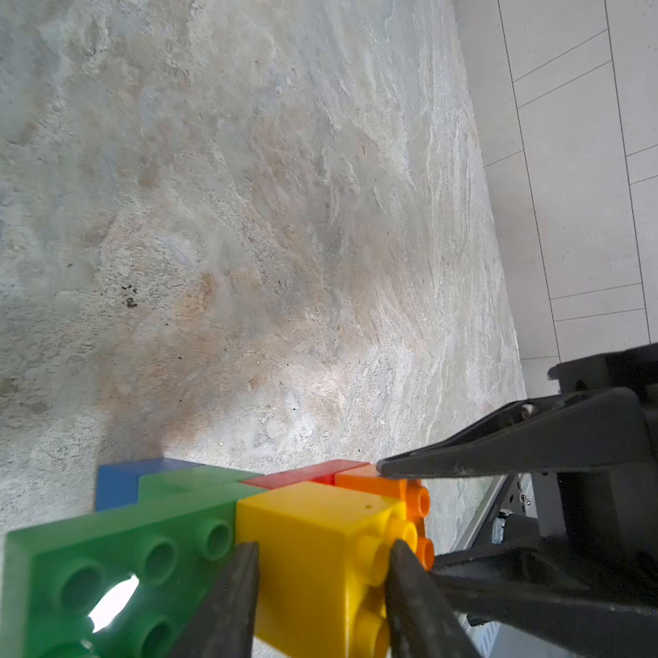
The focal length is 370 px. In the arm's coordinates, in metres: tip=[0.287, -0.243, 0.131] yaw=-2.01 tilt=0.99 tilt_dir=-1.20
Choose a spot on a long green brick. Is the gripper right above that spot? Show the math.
Long green brick: at (114, 564)
Going straight down, the gripper lands at: (322, 553)
Error right in the image ≈ -0.045 m
Error up in the image ≈ 0.006 m (measured parallel to the ground, though from here the point appears below the landing spot)
Image right, in the arm's axes = (cos(yaw), sin(yaw)) = (cos(-2.01), sin(-2.01)) = (-0.425, -0.905)
Image up, in the arm's axes = (-sin(yaw), cos(yaw)) = (0.905, -0.425)
Move = error right × image right + error up × image up = -0.045 × (-0.425, -0.905) + 0.006 × (0.905, -0.425) = (0.025, 0.038) m
Goal = tip + move = (0.287, -0.243) + (0.025, 0.038) = (0.312, -0.205) m
Length of the move = √(0.025² + 0.038²) = 0.045 m
Lined up (within 0.02 m)? 0.045 ≥ 0.02, so no
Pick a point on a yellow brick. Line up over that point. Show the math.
Yellow brick: at (312, 530)
Going straight down, the gripper lands at: (322, 553)
Error right in the image ≈ -0.014 m
Error up in the image ≈ 0.010 m
Image right, in the arm's axes = (cos(yaw), sin(yaw)) = (cos(-2.01), sin(-2.01)) = (-0.425, -0.905)
Image up, in the arm's axes = (-sin(yaw), cos(yaw)) = (0.905, -0.425)
Move = error right × image right + error up × image up = -0.014 × (-0.425, -0.905) + 0.010 × (0.905, -0.425) = (0.015, 0.008) m
Goal = tip + move = (0.287, -0.243) + (0.015, 0.008) = (0.302, -0.235) m
Length of the move = √(0.015² + 0.008²) = 0.017 m
Lined up before the move (within 0.02 m)? 0.017 < 0.02, so yes
